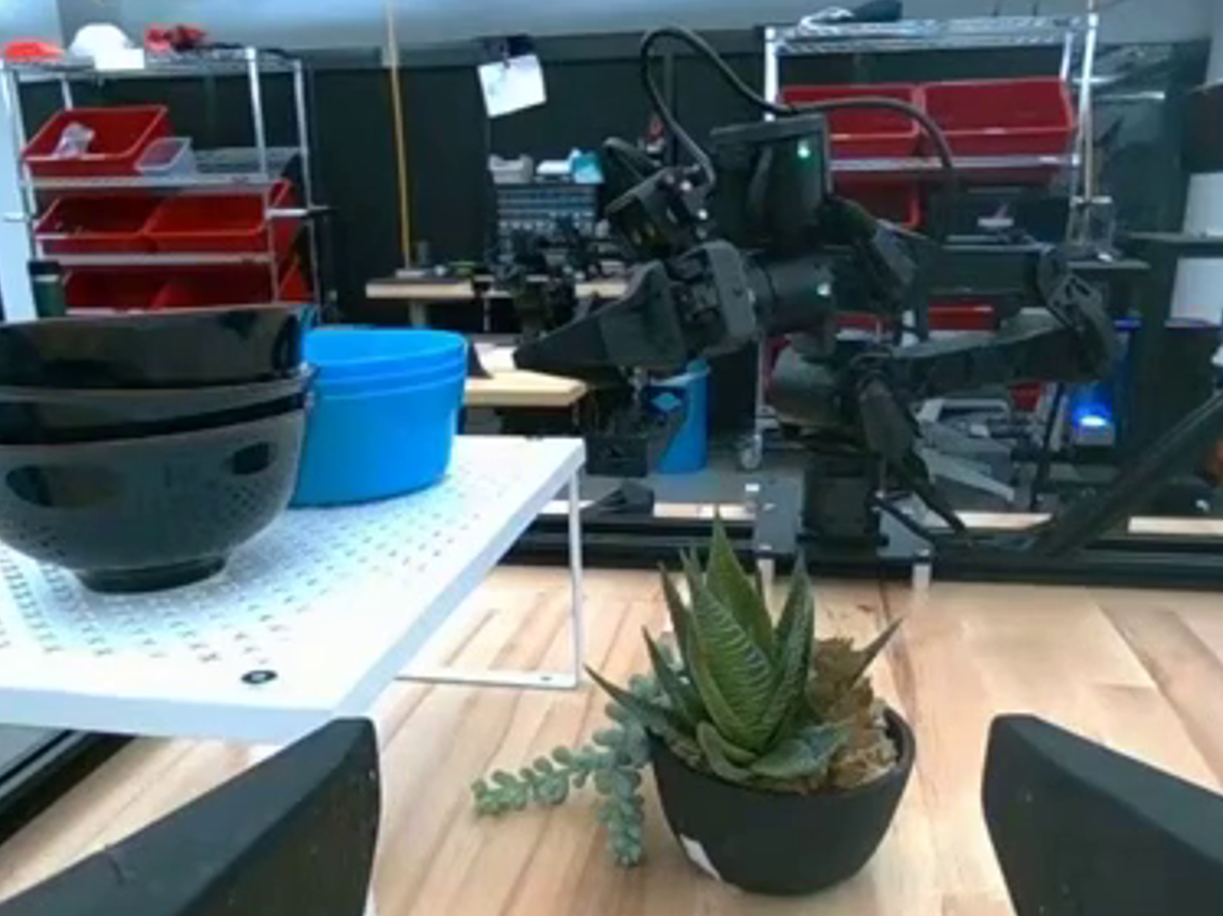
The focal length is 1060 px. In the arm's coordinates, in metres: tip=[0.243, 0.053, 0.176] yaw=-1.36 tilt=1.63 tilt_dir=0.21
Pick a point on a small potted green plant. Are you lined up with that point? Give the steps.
Small potted green plant: pixel (760, 724)
Going straight down, the gripper lands: below the picture
Offset right in the picture: about 0.044 m
Offset up in the picture: about 0.244 m
Picture right, in the arm's axes = (cos(yaw), sin(yaw)) = (cos(-1.36), sin(-1.36)) = (0.209, -0.978)
Picture up, in the arm's axes = (-sin(yaw), cos(yaw)) = (0.978, 0.209)
Move = offset right * picture right + offset up * picture up = 0.044 * (0.209, -0.978) + 0.244 * (0.978, 0.209) = (0.248, 0.008) m
Goal = tip + move = (0.243, 0.053) + (0.248, 0.008) = (0.491, 0.061) m
Length of the move = sqrt(0.248^2 + 0.008^2) = 0.248 m
Lined up (within 0.02 m)? 0.248 >= 0.02, so no
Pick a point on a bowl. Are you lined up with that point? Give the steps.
Bowl: pixel (125, 511)
Going straight down, the gripper lands: below the picture
Offset right in the picture: about -0.148 m
Offset up in the picture: about 0.198 m
Picture right, in the arm's axes = (cos(yaw), sin(yaw)) = (cos(-1.36), sin(-1.36)) = (0.209, -0.978)
Picture up, in the arm's axes = (-sin(yaw), cos(yaw)) = (0.978, 0.209)
Move = offset right * picture right + offset up * picture up = -0.148 * (0.209, -0.978) + 0.198 * (0.978, 0.209) = (0.163, 0.186) m
Goal = tip + move = (0.243, 0.053) + (0.163, 0.186) = (0.406, 0.239) m
Length of the move = sqrt(0.163^2 + 0.186^2) = 0.247 m
Lined up (within 0.02 m)? 0.247 >= 0.02, so no
